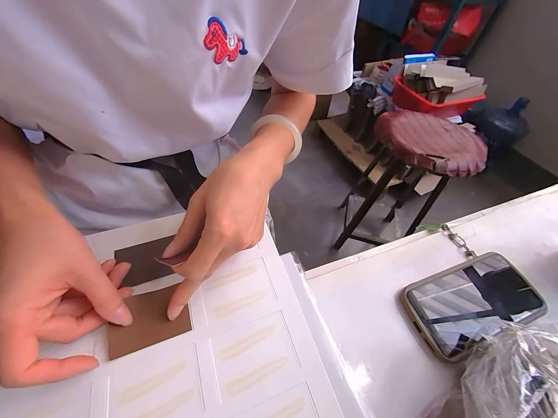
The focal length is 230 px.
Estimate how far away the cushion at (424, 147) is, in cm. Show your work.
Edges: (375, 124), (486, 161)
Actual size ≈ 40.5 cm
Size in pixels = √((486 - 375)² + (161 - 124)²) = 117 px
Distance = focal length · actual size / size in pixels = 230 · 40.5 / 117 = 79.6 cm
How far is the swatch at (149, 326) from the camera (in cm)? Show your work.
Edges: (107, 337), (187, 306)
Actual size ≈ 8.0 cm
Size in pixels = √((187 - 107)² + (337 - 306)²) = 86 px
Distance = focal length · actual size / size in pixels = 230 · 8.0 / 86 = 21.4 cm
